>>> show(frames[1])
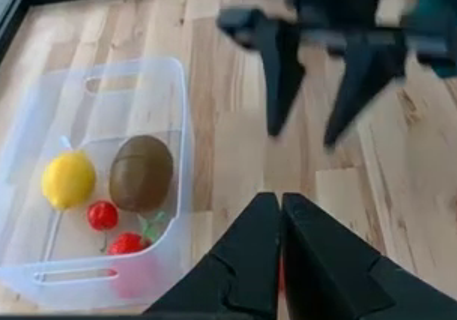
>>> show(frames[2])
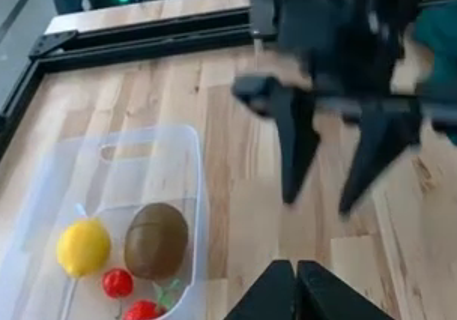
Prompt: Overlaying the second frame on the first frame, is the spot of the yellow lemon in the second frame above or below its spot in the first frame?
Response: Below

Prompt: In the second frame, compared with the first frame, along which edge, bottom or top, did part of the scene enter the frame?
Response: Top

